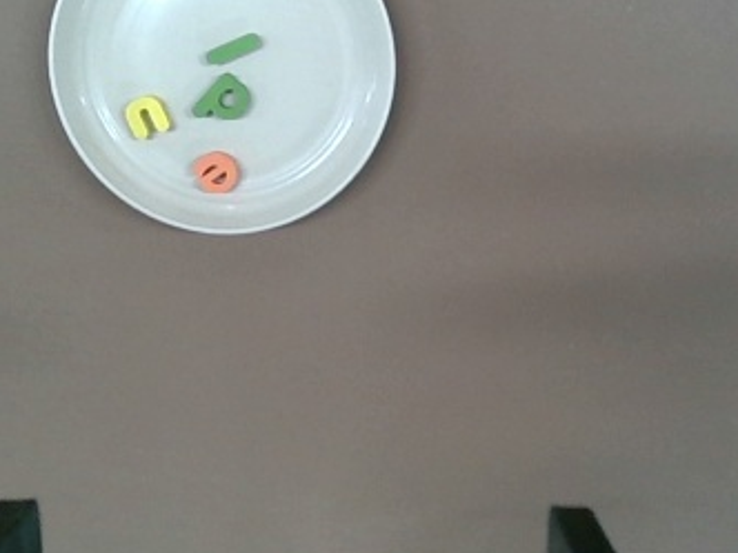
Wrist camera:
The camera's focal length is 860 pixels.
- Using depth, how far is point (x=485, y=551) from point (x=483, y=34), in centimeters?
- Approximately 36.5 cm.
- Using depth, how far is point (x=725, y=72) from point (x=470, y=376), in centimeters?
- Approximately 25.5 cm.
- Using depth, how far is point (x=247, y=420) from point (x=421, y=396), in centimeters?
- Approximately 11.8 cm.
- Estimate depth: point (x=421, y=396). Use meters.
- Its depth is about 0.591 m.
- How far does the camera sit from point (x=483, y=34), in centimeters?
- 51.4 cm from the camera.
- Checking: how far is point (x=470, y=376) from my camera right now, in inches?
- Somewhere near 23.2 in.
